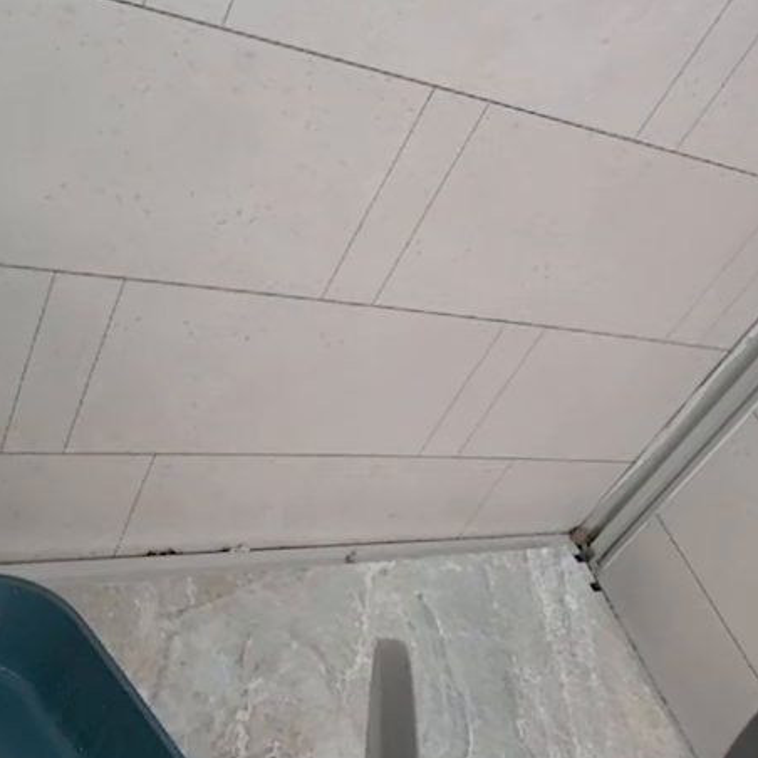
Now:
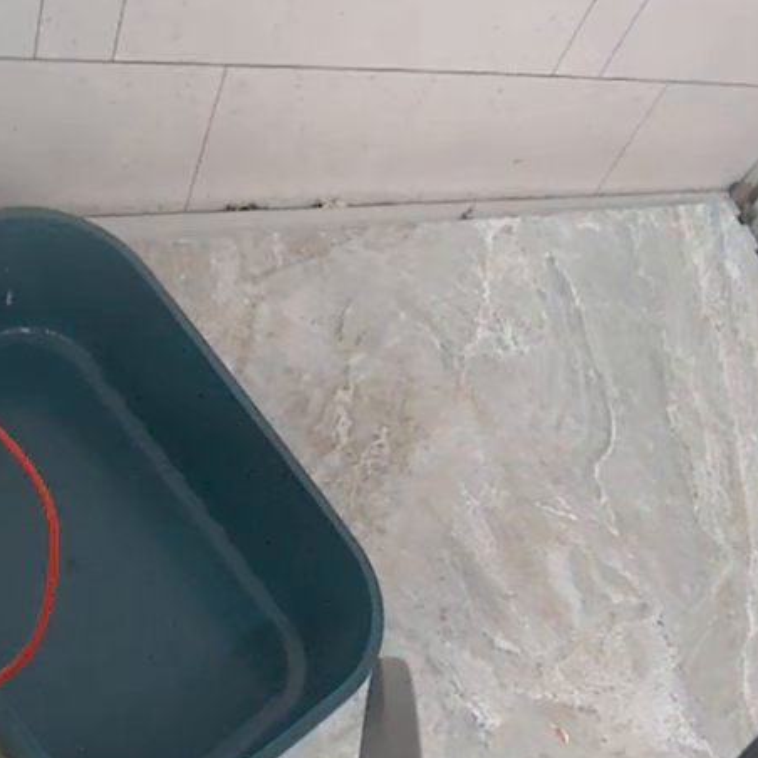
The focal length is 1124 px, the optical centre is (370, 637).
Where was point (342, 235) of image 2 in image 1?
[245, 578]
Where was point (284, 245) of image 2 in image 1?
[196, 586]
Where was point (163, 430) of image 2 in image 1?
[88, 750]
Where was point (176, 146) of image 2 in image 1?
[109, 509]
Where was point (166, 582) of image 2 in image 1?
out of view
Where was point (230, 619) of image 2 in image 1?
out of view
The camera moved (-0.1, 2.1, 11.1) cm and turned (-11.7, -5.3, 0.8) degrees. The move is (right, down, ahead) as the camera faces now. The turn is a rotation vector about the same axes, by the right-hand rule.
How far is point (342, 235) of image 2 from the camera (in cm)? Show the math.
In image 1: (245, 578)
Lens distortion: small, but non-square pixels can throw off triangulation
Estimated depth ≈ 64.2 cm
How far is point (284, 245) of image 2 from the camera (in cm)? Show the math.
In image 1: (196, 586)
Lens distortion: small, but non-square pixels can throw off triangulation
Estimated depth ≈ 62.0 cm
